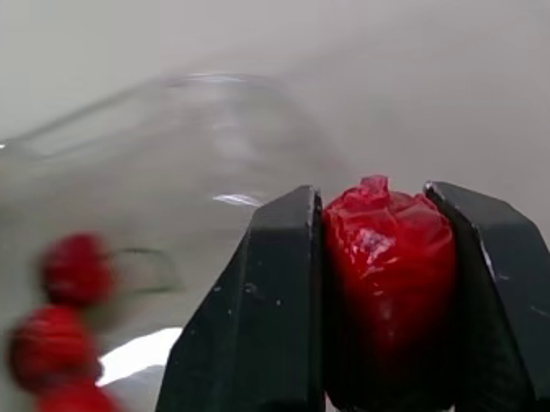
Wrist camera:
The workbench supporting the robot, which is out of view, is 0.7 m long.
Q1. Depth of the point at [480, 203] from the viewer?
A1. 8.1 centimetres, roughly.

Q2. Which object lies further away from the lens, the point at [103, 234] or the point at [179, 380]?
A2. The point at [103, 234] is further.

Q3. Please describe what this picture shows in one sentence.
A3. A black gripper holds a shiny, wrinkled red object between its jaws, while several similar red, rounded objects lie beside a transparent container or surface at the left.

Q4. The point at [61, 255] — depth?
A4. It's roughly 26.4 centimetres from the lens.

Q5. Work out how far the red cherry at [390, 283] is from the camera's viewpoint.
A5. The red cherry at [390, 283] sits about 7.3 centimetres away.

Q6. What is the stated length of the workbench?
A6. The workbench is 0.7 m long.

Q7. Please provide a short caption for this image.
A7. Gripper holding a shiny red object

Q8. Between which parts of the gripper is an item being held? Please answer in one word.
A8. Jaws

